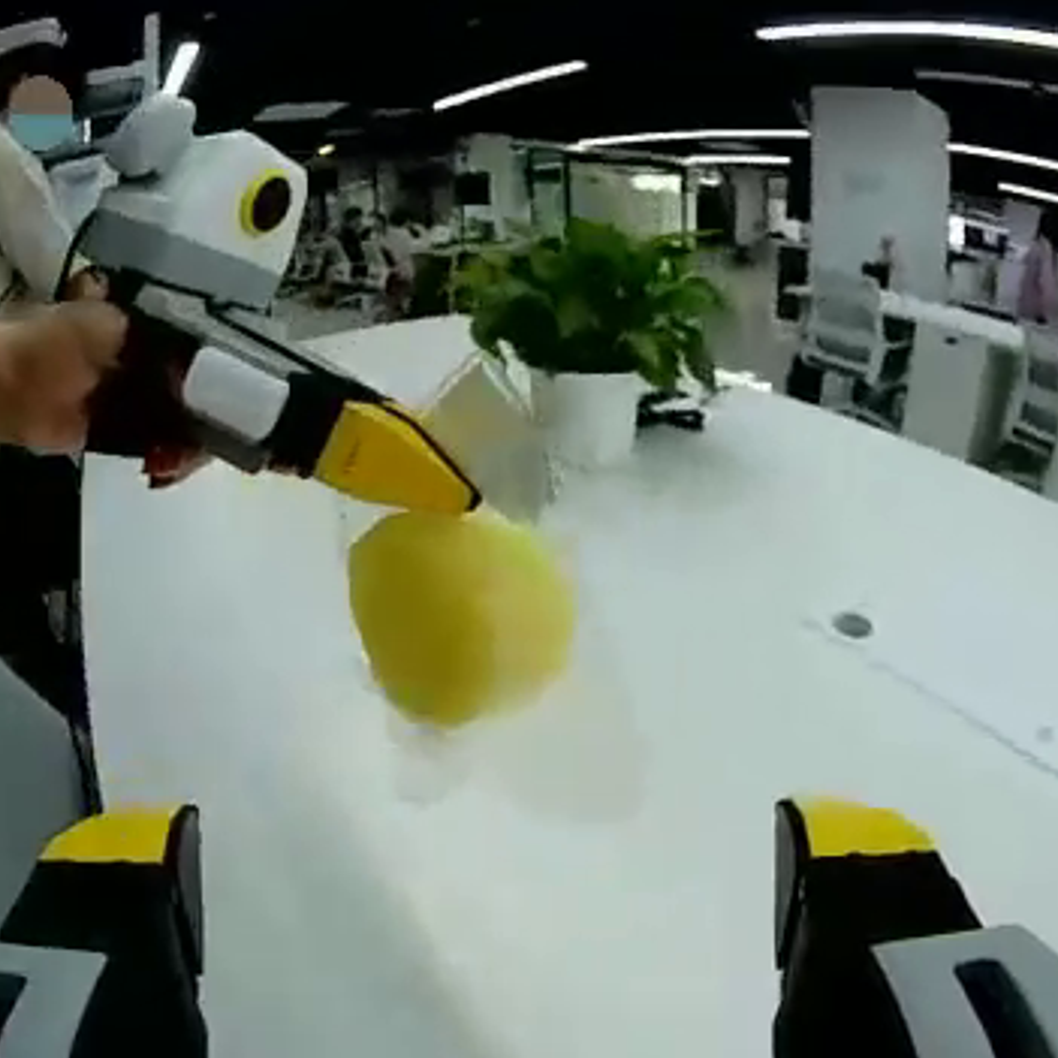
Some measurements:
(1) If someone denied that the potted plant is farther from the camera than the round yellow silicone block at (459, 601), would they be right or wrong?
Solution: wrong
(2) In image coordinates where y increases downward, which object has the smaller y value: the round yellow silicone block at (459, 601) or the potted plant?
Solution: the potted plant
